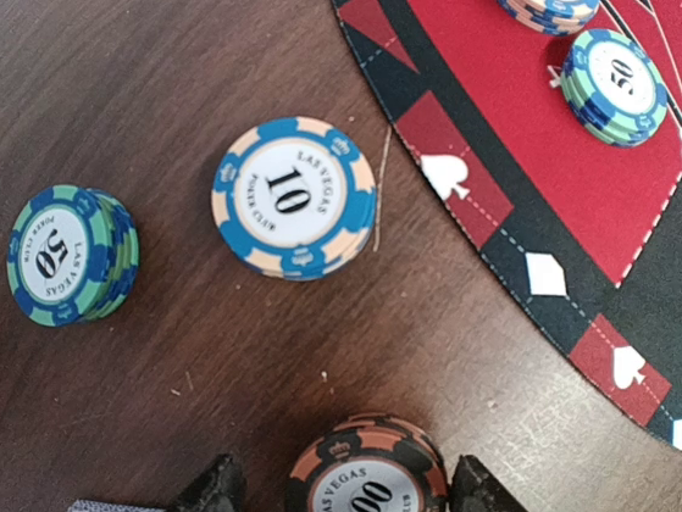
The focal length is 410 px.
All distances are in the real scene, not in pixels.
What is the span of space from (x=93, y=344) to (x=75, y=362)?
0.01m

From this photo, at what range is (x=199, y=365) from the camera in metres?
0.11

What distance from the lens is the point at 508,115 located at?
115 mm

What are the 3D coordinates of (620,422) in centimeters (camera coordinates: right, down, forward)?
(9.1, 5.3, 10.4)

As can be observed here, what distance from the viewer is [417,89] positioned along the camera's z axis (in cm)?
11.7

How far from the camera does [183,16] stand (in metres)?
0.13

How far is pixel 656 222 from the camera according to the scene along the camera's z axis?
11.0 centimetres

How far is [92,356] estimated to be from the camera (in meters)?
0.11

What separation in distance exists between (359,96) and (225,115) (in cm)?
4.2

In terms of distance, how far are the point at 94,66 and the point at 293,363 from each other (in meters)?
0.13

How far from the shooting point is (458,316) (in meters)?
0.11

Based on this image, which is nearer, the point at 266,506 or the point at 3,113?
the point at 266,506

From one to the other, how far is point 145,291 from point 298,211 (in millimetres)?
56

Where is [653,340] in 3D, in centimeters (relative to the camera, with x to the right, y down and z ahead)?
(10.1, 2.7, 10.5)

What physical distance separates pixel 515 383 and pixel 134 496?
125 millimetres

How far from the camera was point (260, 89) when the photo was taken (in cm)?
12.1

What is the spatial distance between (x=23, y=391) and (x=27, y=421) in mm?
11

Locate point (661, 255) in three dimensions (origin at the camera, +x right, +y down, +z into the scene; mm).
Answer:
(107, -1, 108)

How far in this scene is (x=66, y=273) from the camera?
9.5 centimetres
